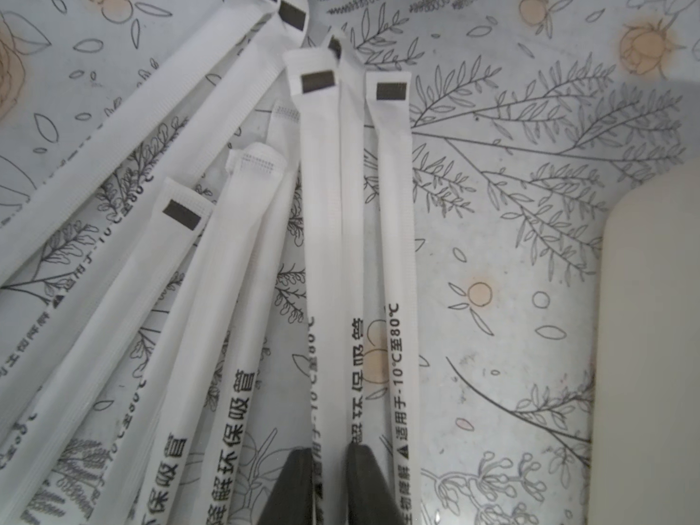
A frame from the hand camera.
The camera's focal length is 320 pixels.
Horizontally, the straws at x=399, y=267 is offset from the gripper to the right.
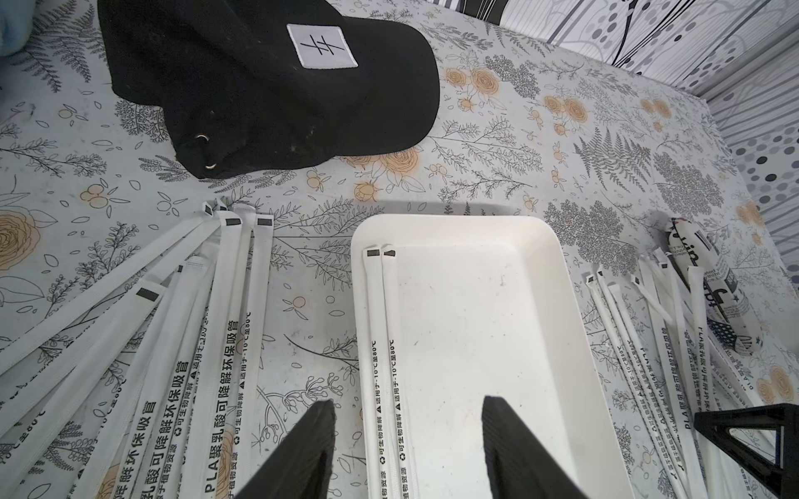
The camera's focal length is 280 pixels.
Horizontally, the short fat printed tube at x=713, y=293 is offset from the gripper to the right.
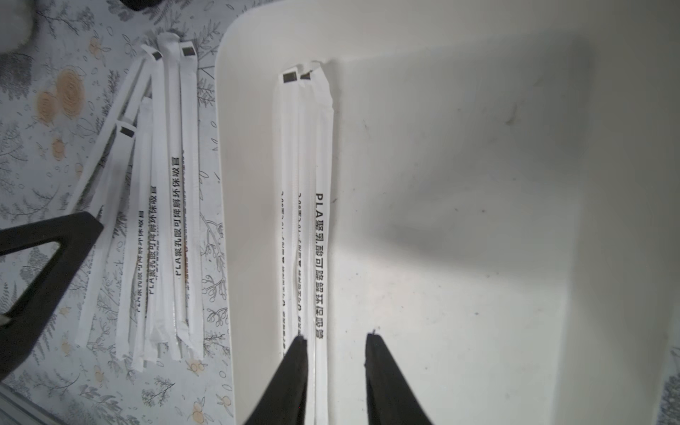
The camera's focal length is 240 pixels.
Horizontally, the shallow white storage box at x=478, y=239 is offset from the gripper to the right.
